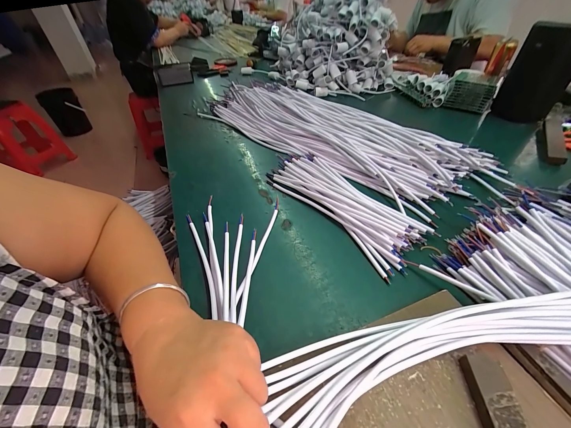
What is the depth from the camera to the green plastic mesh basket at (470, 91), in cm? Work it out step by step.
Edges: (447, 86), (493, 98)
Actual size parallel to the image plane ~ 13.4 cm
Apparent size = sqrt((493 - 447)**2 + (98 - 86)**2) = 48 px
Focal length ~ 240 px
Depth = focal length * actual size / apparent size = 240 * 13.4 / 48 = 67.0 cm
